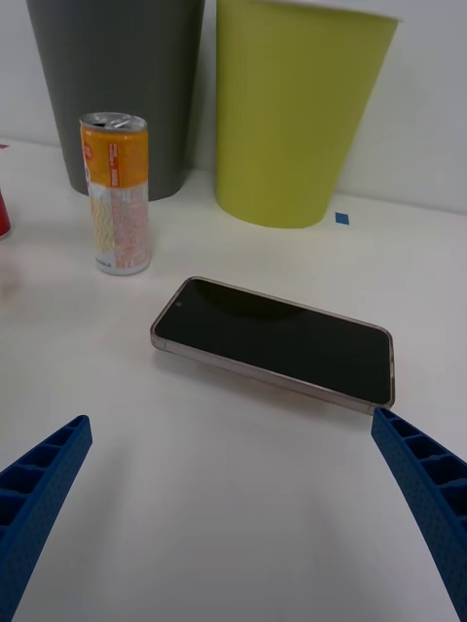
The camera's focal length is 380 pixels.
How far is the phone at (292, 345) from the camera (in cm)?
25.8
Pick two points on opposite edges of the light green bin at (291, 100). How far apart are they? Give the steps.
Physical size ≈ 16.7 cm
Endpoints: (217, 113), (362, 113)
Size in the image = 362 - 217 = 145 px
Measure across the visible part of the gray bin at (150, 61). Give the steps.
Physical size ≈ 16.4 cm
Endpoints: (51, 100), (191, 100)
Size in the image = 191 - 51 = 140 px
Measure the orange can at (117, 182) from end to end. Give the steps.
Physical size ≈ 13.8 cm
Endpoints: (113, 112), (123, 274)
Size in the image = sqrt((123 - 113)^2 + (274 - 112)^2) = 162 px
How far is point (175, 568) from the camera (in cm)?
18.1
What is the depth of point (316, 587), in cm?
18.2
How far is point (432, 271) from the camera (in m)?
0.451
